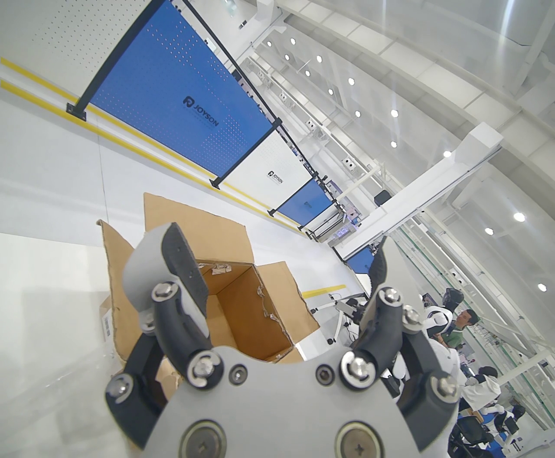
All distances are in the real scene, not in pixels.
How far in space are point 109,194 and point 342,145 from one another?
836.0cm

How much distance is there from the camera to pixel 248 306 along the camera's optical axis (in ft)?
1.814

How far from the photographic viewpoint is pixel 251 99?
2082 mm

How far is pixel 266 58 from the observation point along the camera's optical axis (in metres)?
9.001

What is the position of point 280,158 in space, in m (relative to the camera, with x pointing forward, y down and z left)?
(2.939, -1.010, 0.032)

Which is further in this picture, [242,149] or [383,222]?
[383,222]

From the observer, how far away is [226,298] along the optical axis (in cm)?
59.2

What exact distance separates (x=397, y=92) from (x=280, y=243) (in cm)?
794.9

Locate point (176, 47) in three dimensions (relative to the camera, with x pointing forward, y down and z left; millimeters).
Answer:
(1469, -1371, 810)

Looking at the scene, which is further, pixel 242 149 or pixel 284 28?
pixel 284 28

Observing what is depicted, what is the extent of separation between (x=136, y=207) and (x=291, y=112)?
8447mm

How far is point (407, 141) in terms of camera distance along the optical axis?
7.496 m

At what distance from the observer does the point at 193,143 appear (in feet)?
7.074

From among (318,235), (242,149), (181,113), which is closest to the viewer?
(181,113)

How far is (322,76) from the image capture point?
8.524 metres

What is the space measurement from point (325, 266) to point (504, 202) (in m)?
6.559

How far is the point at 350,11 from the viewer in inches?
280.54

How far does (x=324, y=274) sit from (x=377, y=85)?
25.645 ft

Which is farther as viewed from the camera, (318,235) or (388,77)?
(388,77)

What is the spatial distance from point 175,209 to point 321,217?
4995 mm

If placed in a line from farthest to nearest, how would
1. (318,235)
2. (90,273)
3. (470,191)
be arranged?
(470,191) → (318,235) → (90,273)

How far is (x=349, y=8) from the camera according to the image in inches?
278.53

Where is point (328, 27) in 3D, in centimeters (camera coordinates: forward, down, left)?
(771.9, -795.1, -174.9)
